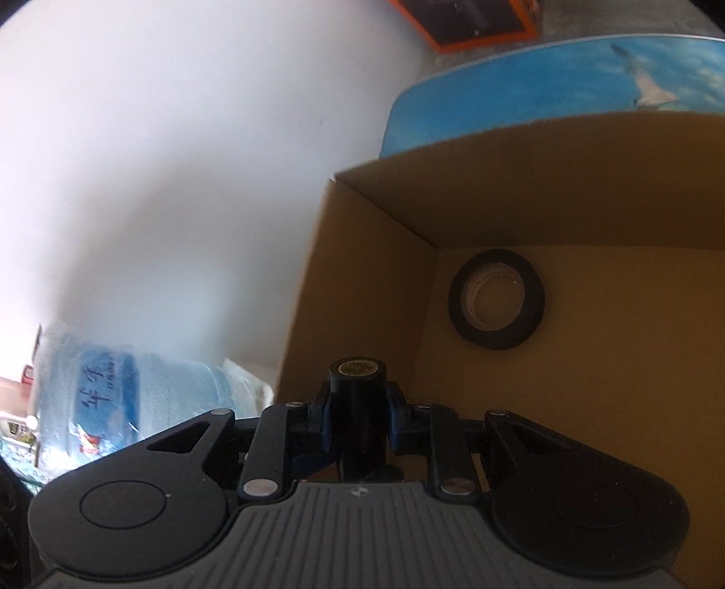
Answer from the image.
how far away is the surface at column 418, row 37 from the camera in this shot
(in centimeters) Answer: Maybe 97.7 cm.
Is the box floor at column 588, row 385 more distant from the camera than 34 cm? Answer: no
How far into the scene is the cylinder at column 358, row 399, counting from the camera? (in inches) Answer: Roughly 4.4 in.
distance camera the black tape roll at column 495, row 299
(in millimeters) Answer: It's about 202 mm away.
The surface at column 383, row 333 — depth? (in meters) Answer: It's about 0.222 m away.
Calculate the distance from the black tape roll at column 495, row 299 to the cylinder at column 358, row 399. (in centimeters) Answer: Roughly 13.1 cm in a straight line.
